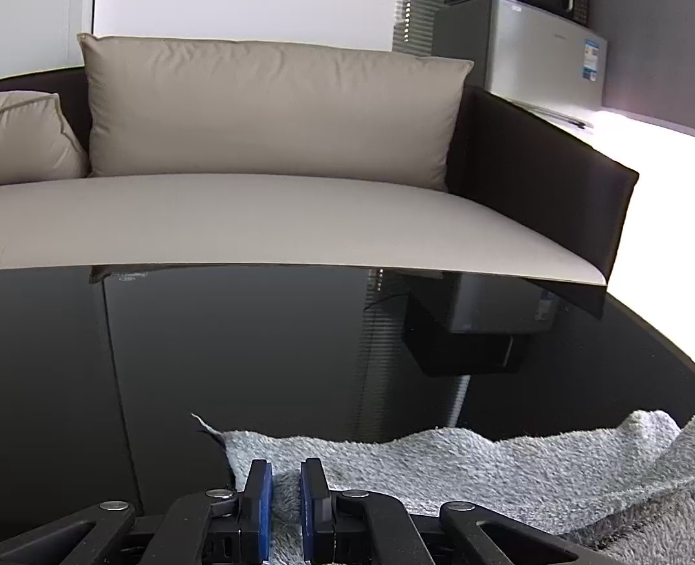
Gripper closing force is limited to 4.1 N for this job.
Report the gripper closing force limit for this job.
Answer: 4.1 N
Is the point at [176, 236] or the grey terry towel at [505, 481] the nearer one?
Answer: Closer: the grey terry towel at [505, 481]
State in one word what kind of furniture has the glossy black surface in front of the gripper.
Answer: table
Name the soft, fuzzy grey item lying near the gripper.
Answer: a towel or cloth
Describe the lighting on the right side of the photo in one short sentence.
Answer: The right side is very bright and overexposed.
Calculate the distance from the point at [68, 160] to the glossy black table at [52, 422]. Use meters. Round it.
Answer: Approximately 1.05 metres.
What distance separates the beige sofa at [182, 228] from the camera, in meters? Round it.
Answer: That's 0.67 metres.
